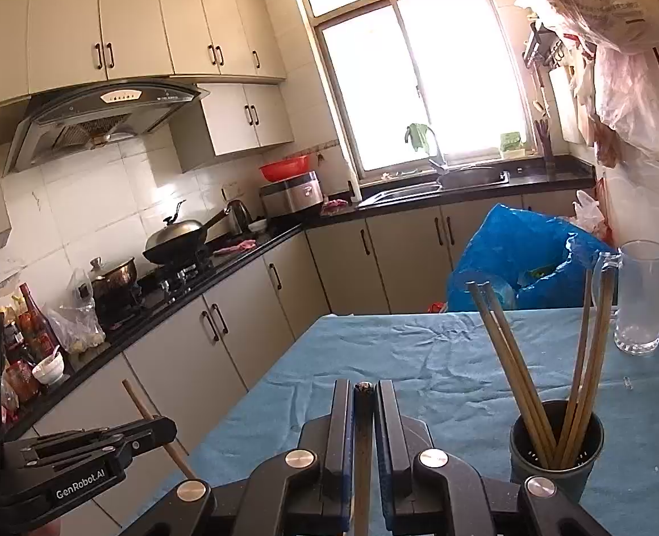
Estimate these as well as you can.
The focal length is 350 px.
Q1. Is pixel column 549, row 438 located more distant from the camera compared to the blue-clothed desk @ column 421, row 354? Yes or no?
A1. No.

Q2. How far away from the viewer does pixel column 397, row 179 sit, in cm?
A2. Pixel column 397, row 179 sits about 205.4 centimeters away.

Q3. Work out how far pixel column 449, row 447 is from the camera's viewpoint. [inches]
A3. 13.6 inches, roughly.

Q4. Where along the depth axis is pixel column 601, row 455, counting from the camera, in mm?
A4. Looks like 243 millimeters.

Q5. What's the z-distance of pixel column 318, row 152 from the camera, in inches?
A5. The camera is 87.6 inches from pixel column 318, row 152.

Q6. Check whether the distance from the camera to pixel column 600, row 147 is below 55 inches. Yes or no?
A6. Yes.

